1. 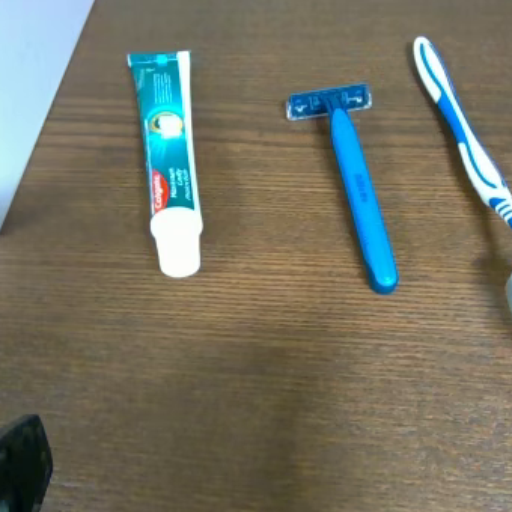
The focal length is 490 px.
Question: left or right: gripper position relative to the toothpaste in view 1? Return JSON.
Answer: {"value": "right"}

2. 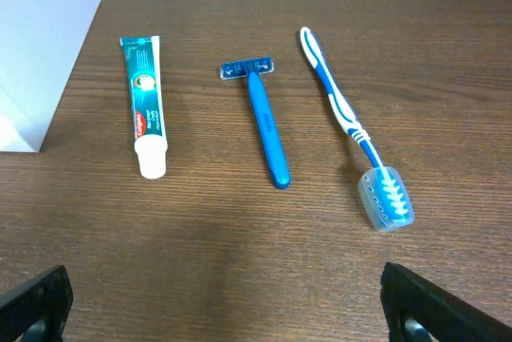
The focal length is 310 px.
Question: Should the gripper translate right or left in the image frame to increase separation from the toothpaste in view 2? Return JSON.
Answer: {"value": "right"}

